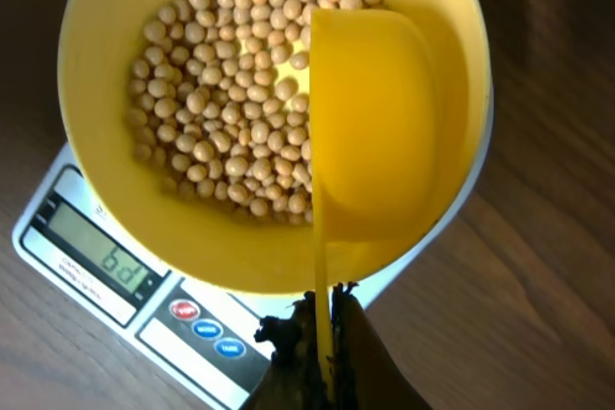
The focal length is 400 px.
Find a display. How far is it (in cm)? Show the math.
Pixel: (73, 228)
Edge pixels: (54, 213), (140, 282)
Size in the image = √((140 − 54)² + (282 − 213)²) = 110 px
Actual size ≈ 5.2 cm
Depth = focal length × actual size / size in the image = 400 × 5.2 / 110 = 18.9 cm
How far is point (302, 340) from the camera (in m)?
0.077
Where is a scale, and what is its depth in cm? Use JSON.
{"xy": [188, 323], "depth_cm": 19.5}
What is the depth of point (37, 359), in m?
0.222
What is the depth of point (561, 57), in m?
0.183
